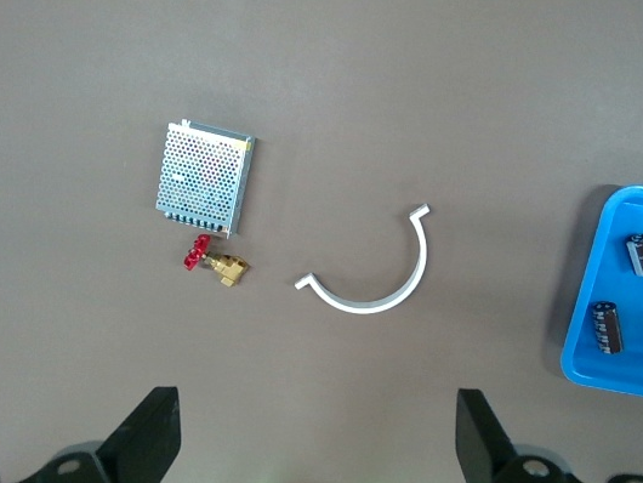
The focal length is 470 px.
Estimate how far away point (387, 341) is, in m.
0.645
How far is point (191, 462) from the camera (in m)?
0.703
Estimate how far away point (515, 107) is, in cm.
57.5
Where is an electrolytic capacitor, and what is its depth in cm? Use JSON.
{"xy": [603, 311], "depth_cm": 59.0}
